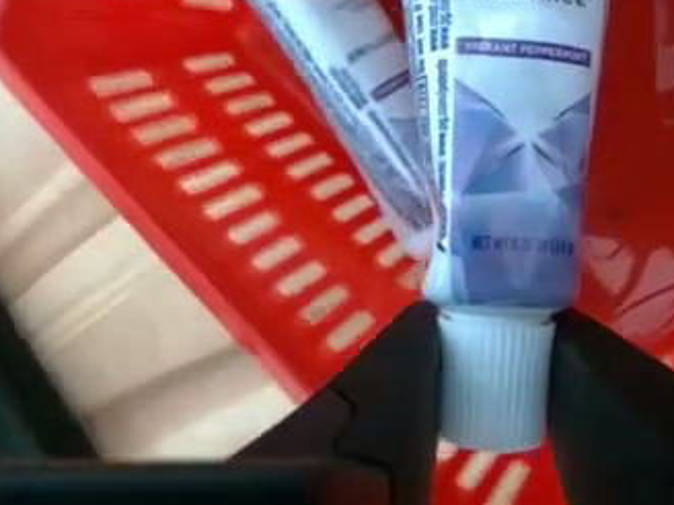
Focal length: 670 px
Please report the distance between the lens and pixel column 333, row 33. I need it in centimetres.
=> About 12.9 cm.
The white Crest toothpaste tube at column 510, row 72 to pixel column 120, row 407, how far, in centimetres?
=> About 20.1 cm.
What distance separates the white Crest toothpaste tube at column 510, row 72 from the camera, in centimetres?
=> About 8.3 cm.
Camera-to-pixel column 62, row 198 range, in centimetres?
=> About 22.4 cm.
What's the camera depth reading for pixel column 440, row 376, in centimetres?
=> About 9.3 cm.
Looking at this photo, what's the depth of pixel column 29, row 68, in centimetres?
=> About 13.6 cm.
Would pixel column 543, row 27 be farther from the viewpoint than pixel column 120, row 407? Reply YES or NO.
=> NO.
Compute the depth of pixel column 377, row 7 in camera coordinates. I need it in centimetres.
=> About 13.6 cm.
